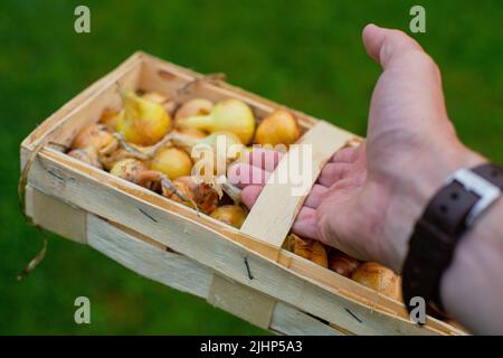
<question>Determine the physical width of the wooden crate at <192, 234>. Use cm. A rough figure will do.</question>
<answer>16</answer>
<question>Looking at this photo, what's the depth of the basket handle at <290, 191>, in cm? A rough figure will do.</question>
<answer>86</answer>
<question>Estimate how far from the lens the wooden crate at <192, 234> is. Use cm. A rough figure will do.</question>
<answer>84</answer>
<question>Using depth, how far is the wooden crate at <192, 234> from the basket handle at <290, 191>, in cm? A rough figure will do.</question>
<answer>9</answer>
